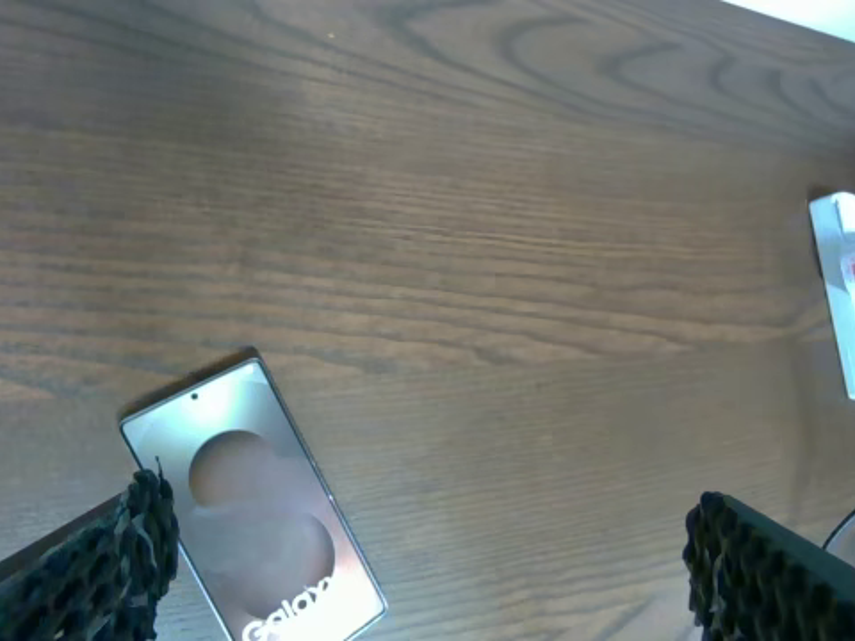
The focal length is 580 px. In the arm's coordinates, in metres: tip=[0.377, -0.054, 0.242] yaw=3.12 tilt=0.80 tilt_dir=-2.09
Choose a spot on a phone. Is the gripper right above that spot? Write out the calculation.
Phone: at (269, 549)
Spot straight below the gripper: (239, 475)
Gap right in the picture ≈ 0.019 m
Gap up in the picture ≈ -0.039 m
Picture right, in the arm's axes = (cos(yaw), sin(yaw)) = (cos(3.12), sin(3.12)) = (-1.000, 0.022)
Picture up, in the arm's axes = (-sin(yaw), cos(yaw)) = (-0.022, -1.000)
Move = gap right × picture right + gap up × picture up = 0.019 × (-1.000, 0.022) + (-0.039) × (-0.022, -1.000) = (-0.018, 0.039) m
Target = tip + move = (0.377, -0.054) + (-0.018, 0.039) = (0.359, -0.015) m
Length of the move = √((-0.018)² + 0.039²) = 0.043 m
Lined up (within 0.02 m)? 0.043 ≥ 0.02, so no
